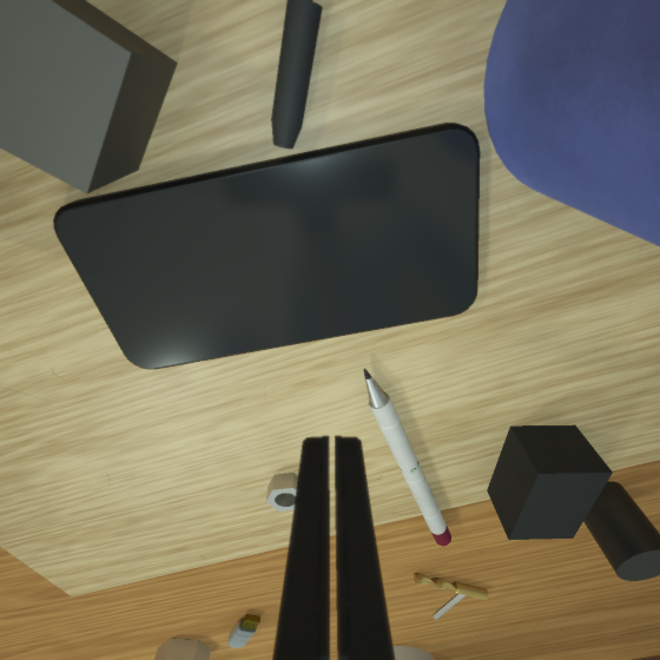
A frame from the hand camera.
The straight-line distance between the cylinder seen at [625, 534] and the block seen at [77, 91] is 0.303 meters.
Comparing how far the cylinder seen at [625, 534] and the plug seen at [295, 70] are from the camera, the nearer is the plug.
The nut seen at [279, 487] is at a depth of 0.212 meters.
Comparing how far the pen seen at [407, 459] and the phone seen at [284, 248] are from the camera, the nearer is the phone.
